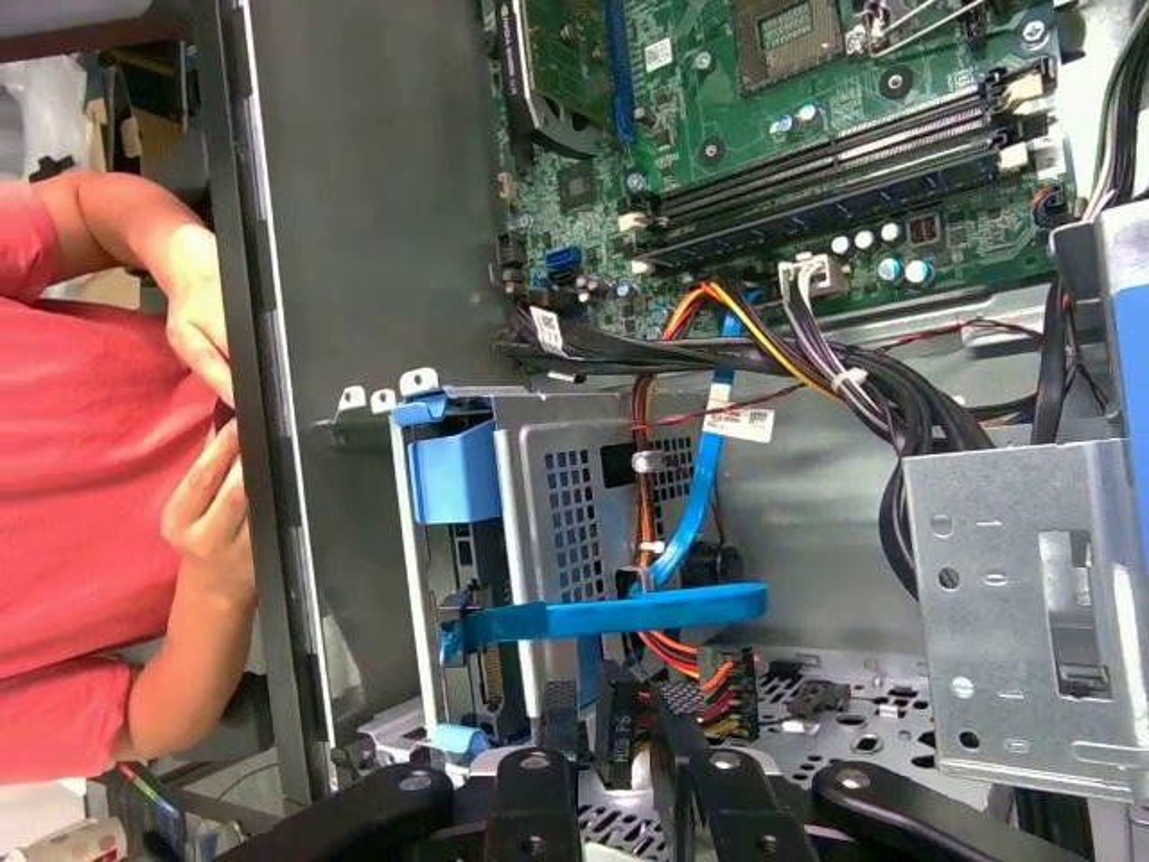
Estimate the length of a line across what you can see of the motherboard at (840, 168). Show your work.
Real size ≈ 25.5 cm
Edge pixels: (499, 168), (1070, 168)
Size in pixels = 1070 - 499 = 571 px
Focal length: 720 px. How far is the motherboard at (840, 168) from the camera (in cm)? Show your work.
Distance from the camera = focal length * real size / size in pixels = 720 * 25.5 / 571 = 32.2 cm
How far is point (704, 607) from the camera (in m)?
0.176
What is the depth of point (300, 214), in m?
0.261
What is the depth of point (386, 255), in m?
0.302
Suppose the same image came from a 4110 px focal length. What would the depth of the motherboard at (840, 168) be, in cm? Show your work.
Distance from the camera = focal length * real size / size in pixels = 4110 * 25.5 / 571 = 183.5 cm
